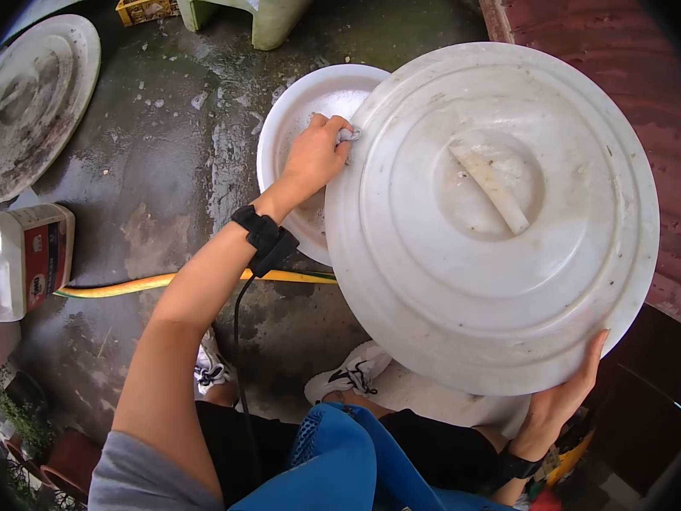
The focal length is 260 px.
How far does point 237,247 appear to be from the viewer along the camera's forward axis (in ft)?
0.851

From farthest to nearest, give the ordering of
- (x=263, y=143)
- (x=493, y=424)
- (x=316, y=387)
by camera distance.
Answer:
(x=493, y=424)
(x=316, y=387)
(x=263, y=143)

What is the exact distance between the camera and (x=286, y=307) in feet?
1.777

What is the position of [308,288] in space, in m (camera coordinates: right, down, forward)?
(-0.067, 0.070, 0.548)

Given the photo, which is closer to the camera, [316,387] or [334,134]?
[334,134]

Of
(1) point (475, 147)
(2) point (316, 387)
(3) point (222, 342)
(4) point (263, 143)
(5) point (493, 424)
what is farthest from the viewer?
(5) point (493, 424)

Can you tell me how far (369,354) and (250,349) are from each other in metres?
0.275

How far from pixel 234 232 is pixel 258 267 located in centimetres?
7.1

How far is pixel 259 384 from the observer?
1.882 feet

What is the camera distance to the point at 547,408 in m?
0.179

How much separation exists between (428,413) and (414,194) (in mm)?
888

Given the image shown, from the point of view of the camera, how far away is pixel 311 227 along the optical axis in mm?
451

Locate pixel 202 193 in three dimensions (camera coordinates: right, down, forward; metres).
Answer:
(-0.256, -0.116, 0.429)

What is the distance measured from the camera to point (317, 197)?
458mm

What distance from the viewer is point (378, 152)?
358mm

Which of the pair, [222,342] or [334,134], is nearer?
[334,134]

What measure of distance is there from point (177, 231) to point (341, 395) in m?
0.482

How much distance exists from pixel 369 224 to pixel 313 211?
130 mm

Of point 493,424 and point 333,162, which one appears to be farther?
point 493,424

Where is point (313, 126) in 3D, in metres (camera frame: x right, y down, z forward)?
(-0.036, -0.177, 0.325)

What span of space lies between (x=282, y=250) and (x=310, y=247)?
0.248ft

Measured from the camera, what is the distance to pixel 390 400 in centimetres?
72.6

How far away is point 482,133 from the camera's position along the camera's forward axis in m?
0.270
